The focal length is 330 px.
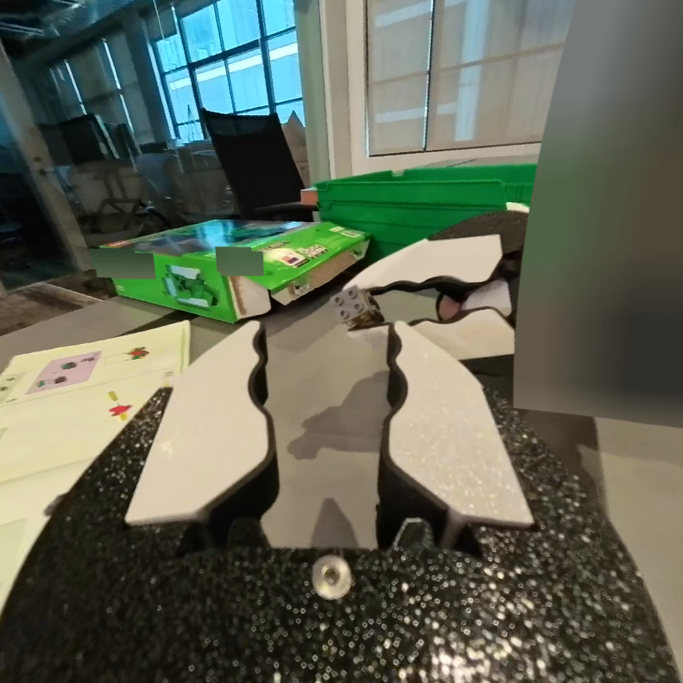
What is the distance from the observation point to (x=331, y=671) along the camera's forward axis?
4.0 centimetres

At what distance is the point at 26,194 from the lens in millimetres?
2800

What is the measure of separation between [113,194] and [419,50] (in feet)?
11.386

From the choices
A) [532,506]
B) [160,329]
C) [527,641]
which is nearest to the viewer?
[527,641]

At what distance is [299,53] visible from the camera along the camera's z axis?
3613mm

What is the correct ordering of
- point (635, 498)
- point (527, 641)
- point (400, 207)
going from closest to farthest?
point (527, 641)
point (635, 498)
point (400, 207)

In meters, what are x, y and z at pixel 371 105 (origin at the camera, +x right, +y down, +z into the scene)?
(0.329, -2.745, 3.917)

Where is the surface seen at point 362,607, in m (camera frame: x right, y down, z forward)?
(0.003, 0.038, 0.046)

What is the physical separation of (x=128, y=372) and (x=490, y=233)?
1.060 feet

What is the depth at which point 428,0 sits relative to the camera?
3.280m

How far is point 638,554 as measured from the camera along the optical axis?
155 mm

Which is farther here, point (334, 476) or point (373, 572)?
point (334, 476)

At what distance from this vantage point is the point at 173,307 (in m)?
0.434

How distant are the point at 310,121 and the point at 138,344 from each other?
14.421ft

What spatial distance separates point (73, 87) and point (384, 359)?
20.128 ft

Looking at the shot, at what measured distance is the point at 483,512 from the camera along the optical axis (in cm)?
6.3

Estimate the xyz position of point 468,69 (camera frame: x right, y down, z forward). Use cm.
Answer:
(122.7, -267.0, 335.6)

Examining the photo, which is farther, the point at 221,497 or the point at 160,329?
the point at 160,329

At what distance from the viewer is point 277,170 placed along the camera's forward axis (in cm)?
137.3

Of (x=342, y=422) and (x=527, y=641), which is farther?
(x=342, y=422)

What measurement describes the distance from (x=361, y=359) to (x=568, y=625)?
10.34 inches

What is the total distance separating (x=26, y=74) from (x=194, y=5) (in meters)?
2.186

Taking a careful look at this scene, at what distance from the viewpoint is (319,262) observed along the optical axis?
0.384 meters
